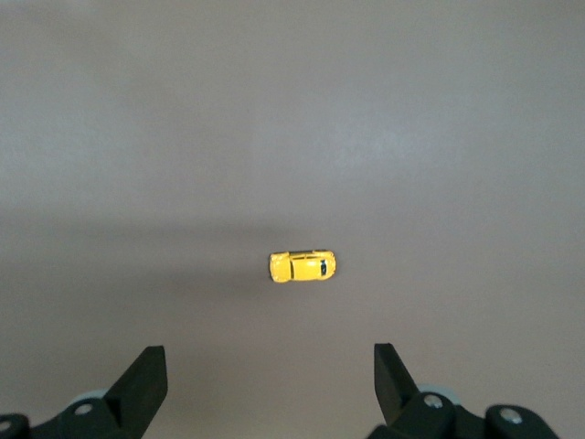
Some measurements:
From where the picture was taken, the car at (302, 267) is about 0.55 m away.
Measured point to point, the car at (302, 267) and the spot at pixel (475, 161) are 0.32 m apart.
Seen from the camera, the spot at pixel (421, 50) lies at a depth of 0.54 m.
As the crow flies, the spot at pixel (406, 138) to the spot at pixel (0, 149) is 0.67 m.
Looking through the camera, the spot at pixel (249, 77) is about 0.56 m away.
